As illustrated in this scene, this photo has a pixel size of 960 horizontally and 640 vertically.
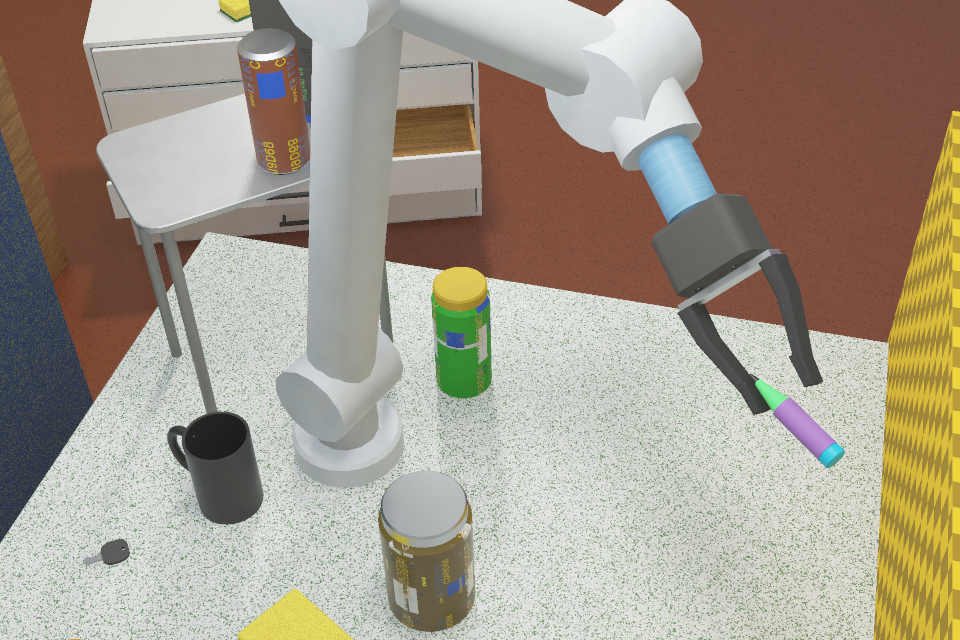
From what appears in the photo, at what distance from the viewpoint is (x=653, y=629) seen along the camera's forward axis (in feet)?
3.911

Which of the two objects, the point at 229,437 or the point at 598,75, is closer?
the point at 598,75

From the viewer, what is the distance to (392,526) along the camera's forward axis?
110.4cm

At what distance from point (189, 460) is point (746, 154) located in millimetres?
2192

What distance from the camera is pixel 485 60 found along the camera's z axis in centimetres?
95.9

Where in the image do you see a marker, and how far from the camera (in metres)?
[801, 425], 0.917 metres

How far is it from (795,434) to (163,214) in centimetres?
61.4

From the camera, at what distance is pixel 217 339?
4.894ft

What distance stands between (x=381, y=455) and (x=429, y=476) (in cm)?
17.7

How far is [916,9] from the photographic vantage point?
362.5 cm

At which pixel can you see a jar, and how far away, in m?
[462,332], 1.335 m

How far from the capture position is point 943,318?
1087mm

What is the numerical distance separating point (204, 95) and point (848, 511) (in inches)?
71.16

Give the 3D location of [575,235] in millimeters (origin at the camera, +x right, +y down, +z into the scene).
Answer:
(222, -196, 2922)

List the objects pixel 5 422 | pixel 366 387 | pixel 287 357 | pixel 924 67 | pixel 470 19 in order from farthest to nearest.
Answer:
pixel 924 67 > pixel 5 422 > pixel 287 357 > pixel 366 387 > pixel 470 19

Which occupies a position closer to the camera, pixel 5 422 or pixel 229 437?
pixel 229 437

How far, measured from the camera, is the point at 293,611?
118.4 cm

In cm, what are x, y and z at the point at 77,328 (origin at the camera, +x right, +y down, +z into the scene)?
(-87.3, 1.8, 273.1)

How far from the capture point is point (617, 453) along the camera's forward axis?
4.430ft
